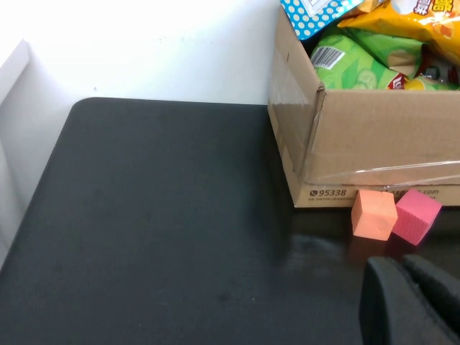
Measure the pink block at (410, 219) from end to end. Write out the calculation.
Real span ≈ 5.1 cm
Edge pixels: (401, 237), (425, 195)
Apparent span = √((425 − 401)² + (237 − 195)²) = 48 px
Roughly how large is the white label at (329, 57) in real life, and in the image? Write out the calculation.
Real span ≈ 3.0 cm
Edge pixels: (313, 54), (339, 60)
Apparent span = √((339 − 313)² + (60 − 54)²) = 27 px
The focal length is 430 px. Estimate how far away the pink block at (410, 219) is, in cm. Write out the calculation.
Depth = focal length × real span ÷ apparent span = 430 × 5.1 ÷ 48 = 45.7 cm
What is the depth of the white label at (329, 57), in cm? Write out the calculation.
Depth = focal length × real span ÷ apparent span = 430 × 3.0 ÷ 27 = 47.8 cm
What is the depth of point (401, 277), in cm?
9.6
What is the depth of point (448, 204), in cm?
49.3
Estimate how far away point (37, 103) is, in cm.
63.8
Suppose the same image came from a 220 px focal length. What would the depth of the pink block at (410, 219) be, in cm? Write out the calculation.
Depth = focal length × real span ÷ apparent span = 220 × 5.1 ÷ 48 = 23.4 cm
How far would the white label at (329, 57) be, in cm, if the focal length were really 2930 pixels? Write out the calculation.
Depth = focal length × real span ÷ apparent span = 2930 × 3.0 ÷ 27 = 325.6 cm
